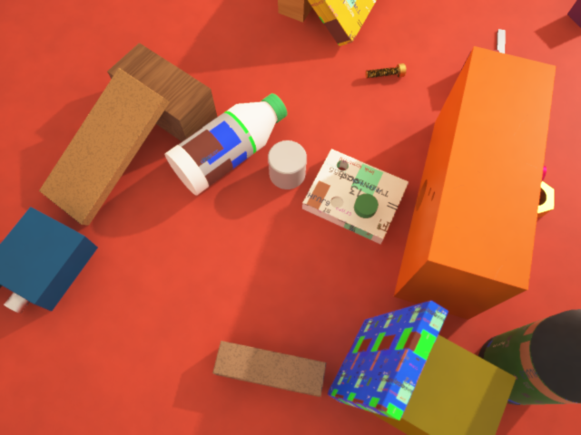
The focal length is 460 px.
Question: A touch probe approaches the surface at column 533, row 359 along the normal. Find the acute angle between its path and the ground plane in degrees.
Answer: 0°.

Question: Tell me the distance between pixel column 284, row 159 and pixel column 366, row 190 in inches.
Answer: 3.6 inches.

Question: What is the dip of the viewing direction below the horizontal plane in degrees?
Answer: 67°.

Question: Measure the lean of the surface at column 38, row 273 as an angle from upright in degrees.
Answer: 90°.

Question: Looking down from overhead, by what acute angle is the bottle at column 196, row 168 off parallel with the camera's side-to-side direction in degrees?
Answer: 41°.

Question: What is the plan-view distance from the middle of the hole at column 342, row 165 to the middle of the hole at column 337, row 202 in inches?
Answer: 1.7 inches.

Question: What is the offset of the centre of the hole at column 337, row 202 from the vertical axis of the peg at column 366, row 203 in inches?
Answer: 1.2 inches.

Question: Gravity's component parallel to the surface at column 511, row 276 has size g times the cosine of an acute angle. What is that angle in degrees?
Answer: 90°.

